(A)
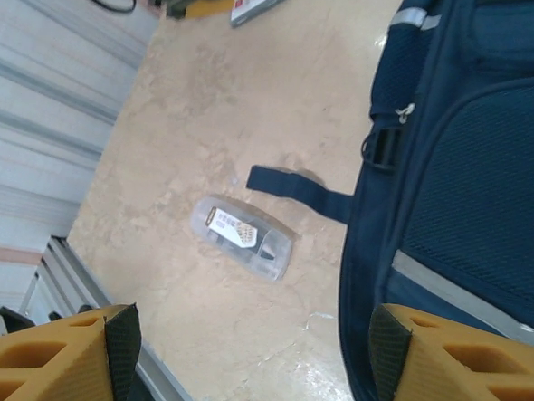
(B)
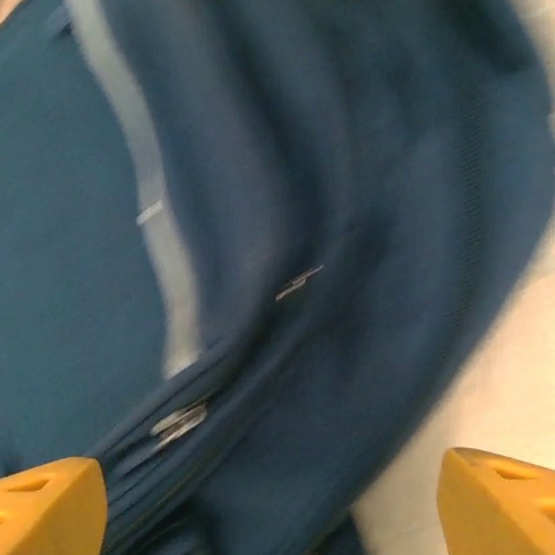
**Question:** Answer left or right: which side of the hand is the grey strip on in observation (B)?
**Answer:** Left

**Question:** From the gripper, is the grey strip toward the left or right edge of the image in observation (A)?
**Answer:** Right

